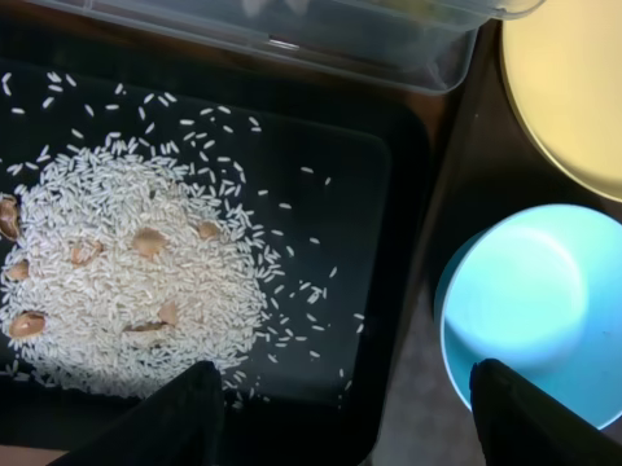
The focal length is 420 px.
Judging by eye, the black tray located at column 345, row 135 is 23.8 cm from the camera.
Laterally, the light blue bowl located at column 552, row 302 lies away from the gripper tips by 12.7 cm to the right.
Projected onto the approach axis, the distance from the fingertips to the light blue bowl comes to 14.0 cm.
Relative to where the jaws point in the wrist view, the black tray is 1.8 cm up.
